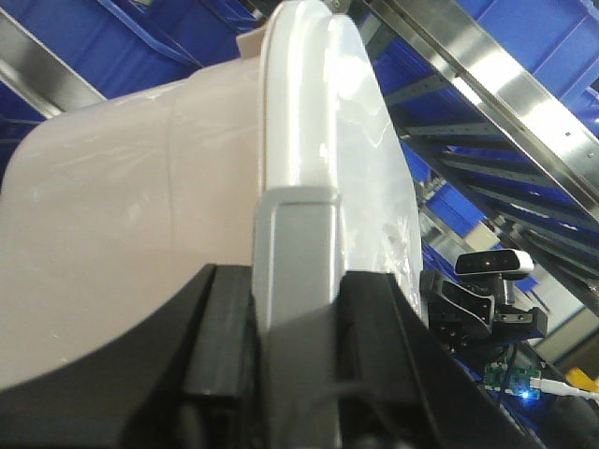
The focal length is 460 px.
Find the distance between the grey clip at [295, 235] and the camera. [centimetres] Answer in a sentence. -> Looking through the camera, the grey clip at [295, 235] is about 9.4 centimetres away.
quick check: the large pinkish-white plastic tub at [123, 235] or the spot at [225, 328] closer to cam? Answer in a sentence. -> In the depth comparison of the large pinkish-white plastic tub at [123, 235] and the spot at [225, 328], the closer one is the spot at [225, 328].
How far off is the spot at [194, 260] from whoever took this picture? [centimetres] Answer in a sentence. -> The range from the camera to the spot at [194, 260] is 14.8 centimetres.
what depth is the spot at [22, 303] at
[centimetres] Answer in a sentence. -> The spot at [22, 303] appears at a camera distance of 18.0 centimetres.
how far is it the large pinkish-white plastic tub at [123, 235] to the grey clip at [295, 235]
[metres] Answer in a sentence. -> The straight-line distance between the large pinkish-white plastic tub at [123, 235] and the grey clip at [295, 235] is 0.091 metres.
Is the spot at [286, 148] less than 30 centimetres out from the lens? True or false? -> True
